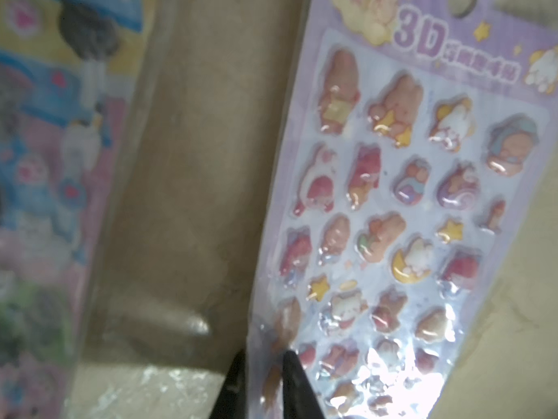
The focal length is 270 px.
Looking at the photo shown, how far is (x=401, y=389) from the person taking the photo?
0.127 meters

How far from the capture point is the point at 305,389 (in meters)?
0.079

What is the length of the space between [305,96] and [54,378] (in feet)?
0.315

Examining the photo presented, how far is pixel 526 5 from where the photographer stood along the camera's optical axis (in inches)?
3.18

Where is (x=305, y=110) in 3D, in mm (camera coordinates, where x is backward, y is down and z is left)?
(-69, -24, -6)

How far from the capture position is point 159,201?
2.55 inches

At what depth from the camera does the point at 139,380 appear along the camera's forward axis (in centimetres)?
8.0

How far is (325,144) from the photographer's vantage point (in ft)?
0.244

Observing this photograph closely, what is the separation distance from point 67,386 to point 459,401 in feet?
0.596

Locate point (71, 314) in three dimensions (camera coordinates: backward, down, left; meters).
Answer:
(-0.067, 0.025, 0.052)

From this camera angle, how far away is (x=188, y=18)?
0.055m

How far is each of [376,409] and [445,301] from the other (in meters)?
0.056

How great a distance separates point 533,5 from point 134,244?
0.127 metres

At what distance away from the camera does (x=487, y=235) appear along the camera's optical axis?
109 millimetres

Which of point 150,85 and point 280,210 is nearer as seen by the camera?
point 150,85

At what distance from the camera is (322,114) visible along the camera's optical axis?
7.1 centimetres

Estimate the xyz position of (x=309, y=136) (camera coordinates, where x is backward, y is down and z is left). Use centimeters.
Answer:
(-7.2, -1.8, -0.8)

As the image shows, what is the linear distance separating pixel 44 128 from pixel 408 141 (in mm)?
91

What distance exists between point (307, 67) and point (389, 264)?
0.067 m
